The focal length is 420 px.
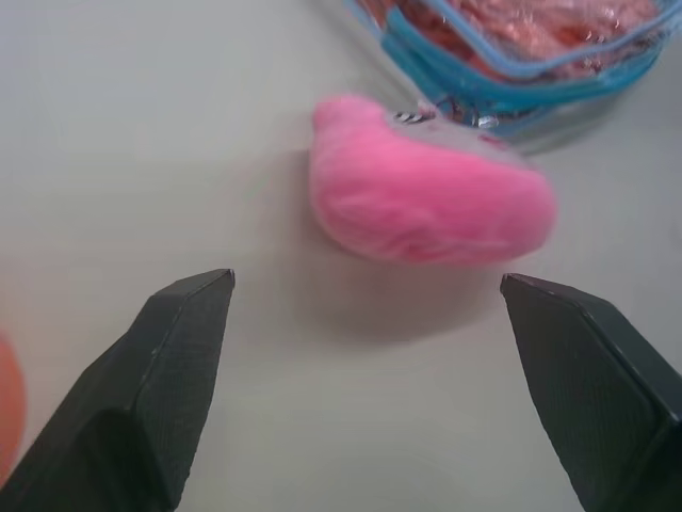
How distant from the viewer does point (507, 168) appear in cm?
12.7

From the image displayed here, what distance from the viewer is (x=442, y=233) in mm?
124

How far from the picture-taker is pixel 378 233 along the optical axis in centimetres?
12.5

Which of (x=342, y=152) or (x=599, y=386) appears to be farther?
(x=342, y=152)

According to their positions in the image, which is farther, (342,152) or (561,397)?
(342,152)

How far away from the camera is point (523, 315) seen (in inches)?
3.52

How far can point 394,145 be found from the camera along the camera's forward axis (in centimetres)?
12.8

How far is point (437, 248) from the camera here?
127mm

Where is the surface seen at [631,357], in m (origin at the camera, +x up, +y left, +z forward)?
(-0.015, -0.043, 0.062)

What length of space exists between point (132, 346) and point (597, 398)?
72mm

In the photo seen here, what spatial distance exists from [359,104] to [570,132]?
0.412 ft

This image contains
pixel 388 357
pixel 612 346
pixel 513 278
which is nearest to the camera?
pixel 612 346

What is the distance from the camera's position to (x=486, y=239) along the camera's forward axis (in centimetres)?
12.7

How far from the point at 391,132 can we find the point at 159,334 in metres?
0.096

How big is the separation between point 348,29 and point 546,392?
8.07 inches

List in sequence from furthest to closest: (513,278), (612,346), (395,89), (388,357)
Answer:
(395,89) > (388,357) > (513,278) > (612,346)

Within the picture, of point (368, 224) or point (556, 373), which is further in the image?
point (368, 224)

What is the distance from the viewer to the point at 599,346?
6.5 cm

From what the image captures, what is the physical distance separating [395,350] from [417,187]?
55 millimetres

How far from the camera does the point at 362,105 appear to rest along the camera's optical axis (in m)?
0.147

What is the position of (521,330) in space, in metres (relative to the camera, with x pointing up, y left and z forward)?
(-0.016, -0.039, 0.090)

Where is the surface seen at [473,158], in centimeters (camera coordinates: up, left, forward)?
(3.0, -4.0, 12.6)
